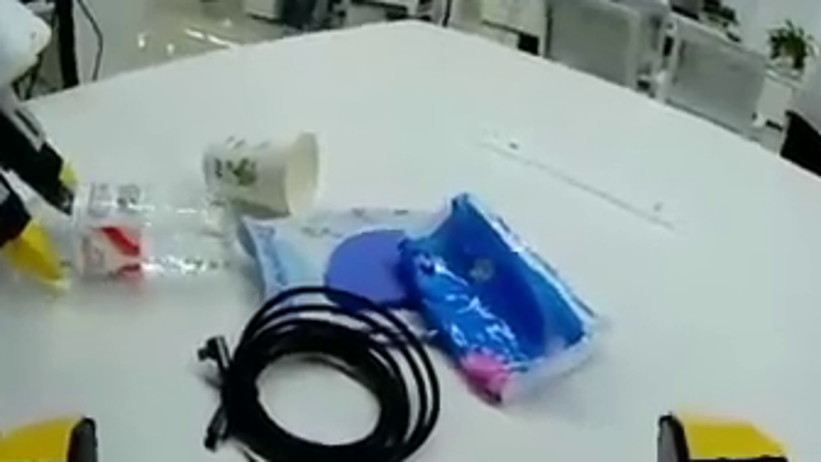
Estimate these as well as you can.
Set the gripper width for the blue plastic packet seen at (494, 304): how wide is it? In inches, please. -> about 3.3 in
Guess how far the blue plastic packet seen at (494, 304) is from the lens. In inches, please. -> about 13.0 in
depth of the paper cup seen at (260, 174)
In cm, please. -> about 39.9 cm
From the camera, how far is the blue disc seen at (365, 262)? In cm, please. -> about 37.4 cm
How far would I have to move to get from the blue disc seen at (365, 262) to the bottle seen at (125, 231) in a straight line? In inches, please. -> about 6.7 in
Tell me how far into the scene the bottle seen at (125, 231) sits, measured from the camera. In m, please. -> about 0.311 m
